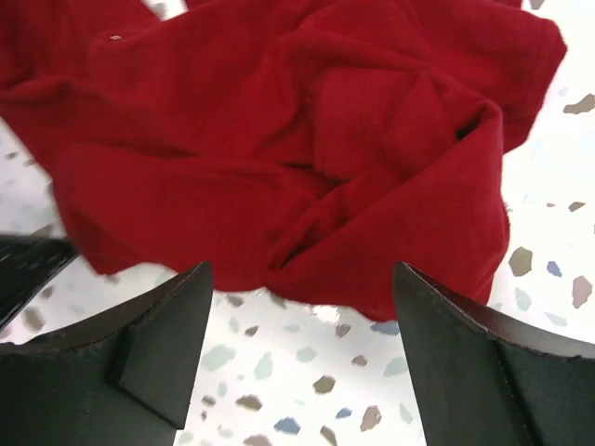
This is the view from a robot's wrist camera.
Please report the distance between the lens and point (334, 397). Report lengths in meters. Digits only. 0.256
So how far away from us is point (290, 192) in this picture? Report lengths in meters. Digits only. 0.213
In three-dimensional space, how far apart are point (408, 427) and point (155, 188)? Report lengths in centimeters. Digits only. 23.3
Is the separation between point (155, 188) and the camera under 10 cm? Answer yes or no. no
